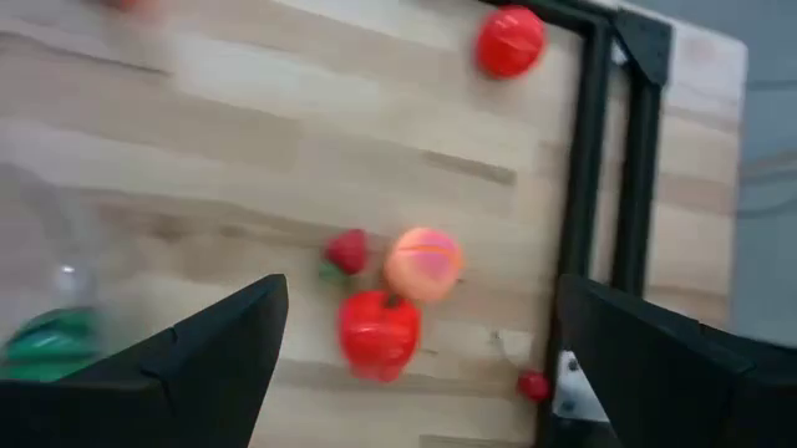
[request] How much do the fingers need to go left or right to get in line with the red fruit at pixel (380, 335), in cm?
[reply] left by 2.1 cm
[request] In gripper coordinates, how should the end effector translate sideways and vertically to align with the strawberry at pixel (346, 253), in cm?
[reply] left by 4.5 cm, then down by 6.4 cm
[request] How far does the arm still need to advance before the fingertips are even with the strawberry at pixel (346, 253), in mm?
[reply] approximately 162 mm
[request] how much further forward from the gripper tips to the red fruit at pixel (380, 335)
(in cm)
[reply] approximately 12.7 cm
